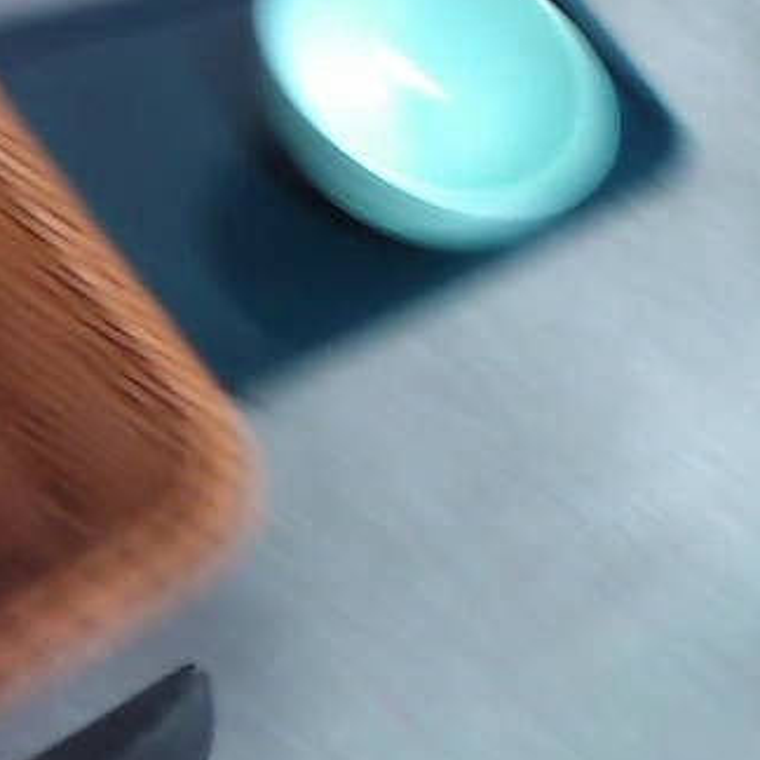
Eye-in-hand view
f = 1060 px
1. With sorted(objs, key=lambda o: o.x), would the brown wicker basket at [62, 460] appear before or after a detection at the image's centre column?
before
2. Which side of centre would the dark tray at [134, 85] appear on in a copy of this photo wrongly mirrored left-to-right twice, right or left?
left
